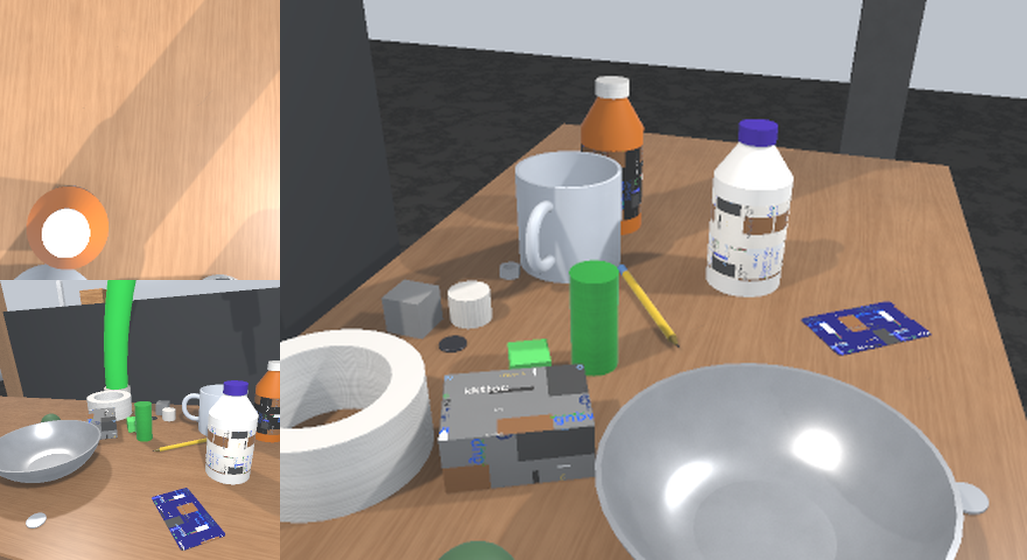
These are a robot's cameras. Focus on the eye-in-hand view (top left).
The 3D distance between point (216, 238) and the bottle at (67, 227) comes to 19.6cm.
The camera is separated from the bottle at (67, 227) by 31.8cm.
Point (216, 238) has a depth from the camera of 47.1cm.
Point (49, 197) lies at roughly 35.4cm from the camera.
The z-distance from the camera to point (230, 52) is 48.8cm.
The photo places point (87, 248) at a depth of 34.3cm.
